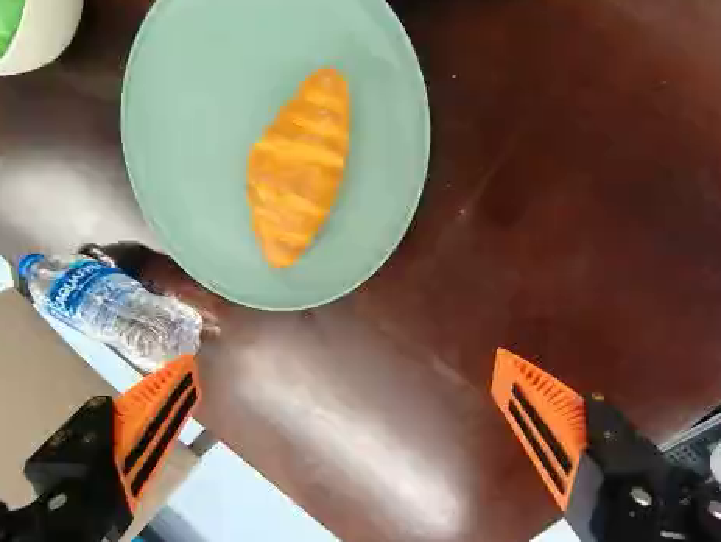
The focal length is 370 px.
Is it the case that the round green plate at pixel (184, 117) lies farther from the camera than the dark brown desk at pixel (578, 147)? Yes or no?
yes
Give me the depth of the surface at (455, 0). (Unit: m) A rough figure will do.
roughly 0.23 m
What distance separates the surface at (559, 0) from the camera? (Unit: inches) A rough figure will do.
roughly 8 in
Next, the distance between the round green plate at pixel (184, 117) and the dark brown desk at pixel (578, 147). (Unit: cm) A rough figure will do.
roughly 29 cm
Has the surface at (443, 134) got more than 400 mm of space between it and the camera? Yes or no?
no
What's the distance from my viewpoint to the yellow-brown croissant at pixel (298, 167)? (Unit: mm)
roughly 241 mm
